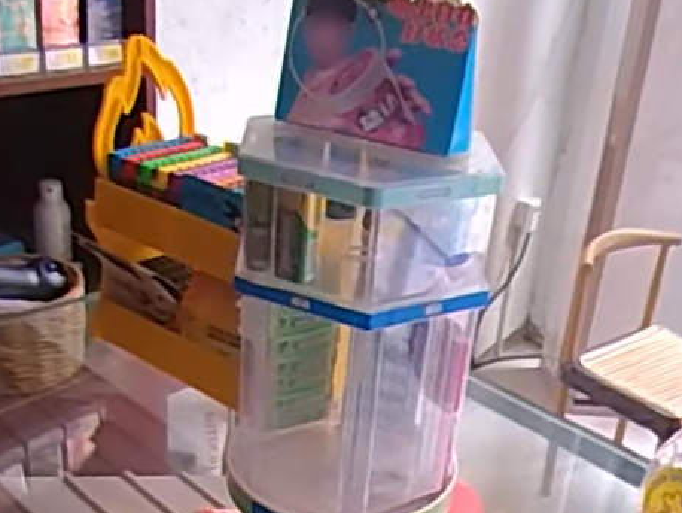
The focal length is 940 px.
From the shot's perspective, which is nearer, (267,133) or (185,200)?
(267,133)

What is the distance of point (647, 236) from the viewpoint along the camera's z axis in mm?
2589

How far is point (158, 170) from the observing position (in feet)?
3.311

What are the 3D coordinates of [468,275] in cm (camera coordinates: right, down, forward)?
(10.5, 1.6, 77.5)

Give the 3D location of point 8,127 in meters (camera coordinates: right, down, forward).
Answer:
(-0.482, -0.184, 1.392)

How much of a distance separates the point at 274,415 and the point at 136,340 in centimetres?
26.5

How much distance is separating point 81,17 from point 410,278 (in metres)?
0.717

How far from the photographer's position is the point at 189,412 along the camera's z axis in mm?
1664

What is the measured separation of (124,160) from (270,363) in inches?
12.05

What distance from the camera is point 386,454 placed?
0.905 m

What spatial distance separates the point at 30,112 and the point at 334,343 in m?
0.680

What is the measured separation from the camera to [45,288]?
1.377 metres

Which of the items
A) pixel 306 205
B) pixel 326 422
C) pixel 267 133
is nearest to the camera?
pixel 306 205

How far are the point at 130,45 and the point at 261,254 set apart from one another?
16.67 inches

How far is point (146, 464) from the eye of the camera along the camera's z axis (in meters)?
1.546

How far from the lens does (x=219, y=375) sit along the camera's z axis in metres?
1.028

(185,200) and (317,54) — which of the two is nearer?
(317,54)

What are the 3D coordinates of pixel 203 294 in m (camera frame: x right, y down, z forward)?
(-0.146, 0.042, 1.003)

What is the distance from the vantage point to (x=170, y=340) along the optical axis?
1.056 meters

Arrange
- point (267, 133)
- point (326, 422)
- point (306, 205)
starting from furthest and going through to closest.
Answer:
point (326, 422) → point (267, 133) → point (306, 205)

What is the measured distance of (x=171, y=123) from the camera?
117.1 centimetres

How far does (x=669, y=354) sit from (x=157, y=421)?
1521mm
